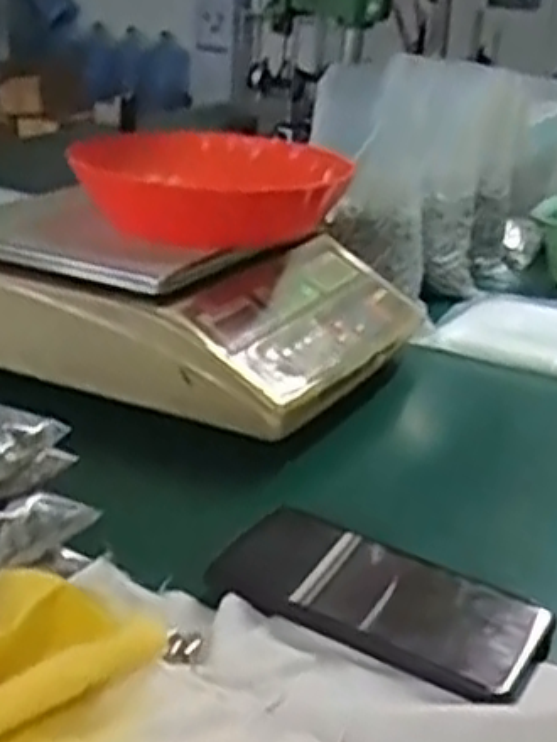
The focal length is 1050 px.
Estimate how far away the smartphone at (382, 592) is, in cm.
51.9
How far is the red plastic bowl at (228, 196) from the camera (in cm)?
83.6
